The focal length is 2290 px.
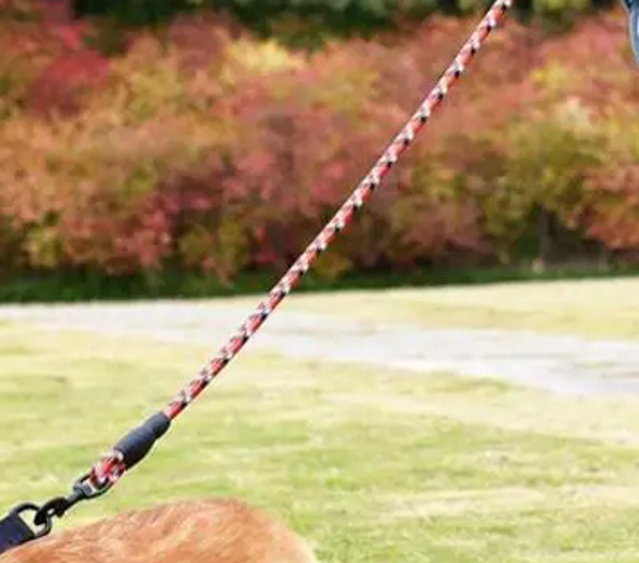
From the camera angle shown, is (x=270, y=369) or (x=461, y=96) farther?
(x=461, y=96)

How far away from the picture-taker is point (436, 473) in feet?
24.3

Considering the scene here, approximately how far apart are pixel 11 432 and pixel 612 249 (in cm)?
1044

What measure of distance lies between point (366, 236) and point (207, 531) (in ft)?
47.3

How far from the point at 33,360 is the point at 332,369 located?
172 cm

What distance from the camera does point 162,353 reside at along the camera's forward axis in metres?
11.9

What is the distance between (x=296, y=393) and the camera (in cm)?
986

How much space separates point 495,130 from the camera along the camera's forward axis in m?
18.7

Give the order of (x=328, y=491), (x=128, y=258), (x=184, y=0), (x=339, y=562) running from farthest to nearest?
(x=184, y=0), (x=128, y=258), (x=328, y=491), (x=339, y=562)

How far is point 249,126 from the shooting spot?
58.4 feet

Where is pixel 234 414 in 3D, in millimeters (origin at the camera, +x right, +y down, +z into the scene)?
(-339, 534, 9182)

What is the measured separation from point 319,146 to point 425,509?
438 inches

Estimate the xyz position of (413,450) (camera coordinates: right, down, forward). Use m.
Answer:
(0.33, 0.59, 7.97)

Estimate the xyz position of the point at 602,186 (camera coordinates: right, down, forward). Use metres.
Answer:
(2.26, -0.76, 18.32)

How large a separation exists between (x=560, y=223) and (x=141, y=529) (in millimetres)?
15536

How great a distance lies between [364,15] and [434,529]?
19.6 meters

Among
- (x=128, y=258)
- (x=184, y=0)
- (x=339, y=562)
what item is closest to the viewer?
(x=339, y=562)

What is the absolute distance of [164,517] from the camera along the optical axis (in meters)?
3.53

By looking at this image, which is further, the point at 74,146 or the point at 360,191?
the point at 74,146

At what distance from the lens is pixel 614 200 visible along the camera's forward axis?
60.2 ft

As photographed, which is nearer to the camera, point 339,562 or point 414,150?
point 339,562

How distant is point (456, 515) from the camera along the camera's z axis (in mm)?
6600

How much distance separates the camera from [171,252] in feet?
57.3
